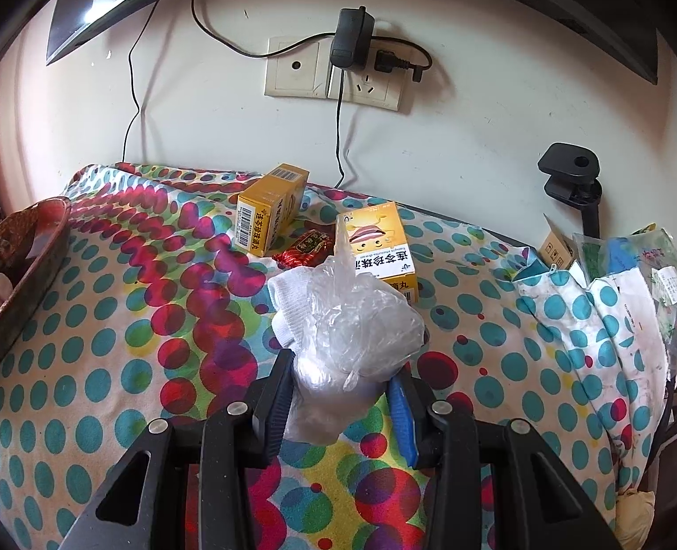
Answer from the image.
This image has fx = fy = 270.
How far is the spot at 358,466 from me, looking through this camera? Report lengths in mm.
Maybe 110 mm.
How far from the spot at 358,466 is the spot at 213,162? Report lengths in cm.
~42.0 cm
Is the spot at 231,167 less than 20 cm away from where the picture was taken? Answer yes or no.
No
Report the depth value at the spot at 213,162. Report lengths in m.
Maybe 0.362 m.
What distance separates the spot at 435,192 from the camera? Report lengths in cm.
I'd say 32.7 cm.
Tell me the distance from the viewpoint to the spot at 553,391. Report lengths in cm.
Somewhere near 14.6 cm.
